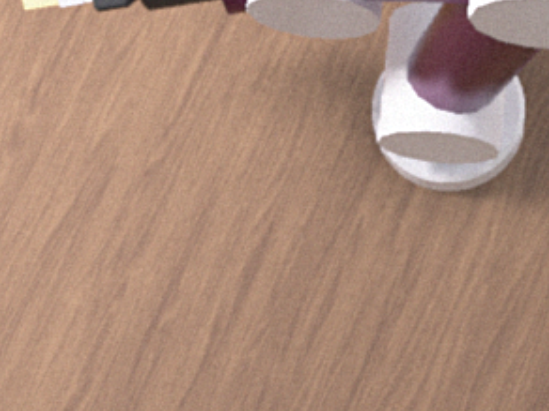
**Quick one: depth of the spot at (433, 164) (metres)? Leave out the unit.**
1.38

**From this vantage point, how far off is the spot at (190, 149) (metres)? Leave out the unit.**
1.45

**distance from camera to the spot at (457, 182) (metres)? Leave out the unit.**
1.39

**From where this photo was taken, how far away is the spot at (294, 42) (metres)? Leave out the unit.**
1.46

